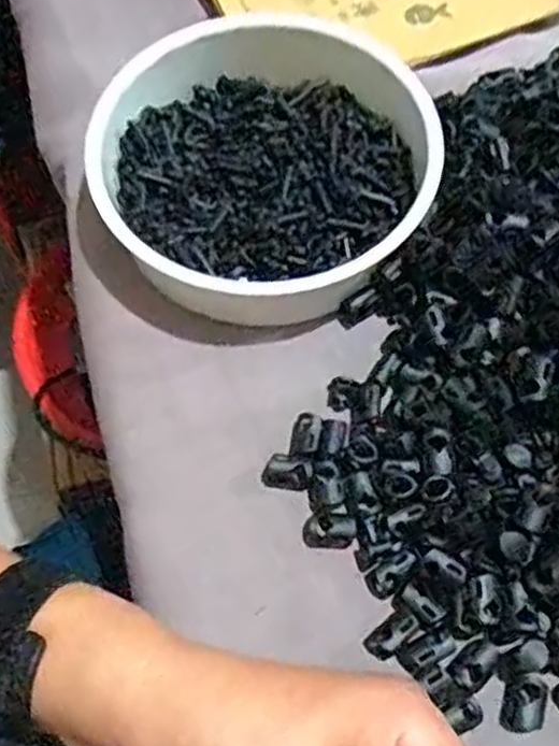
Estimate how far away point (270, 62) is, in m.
0.365
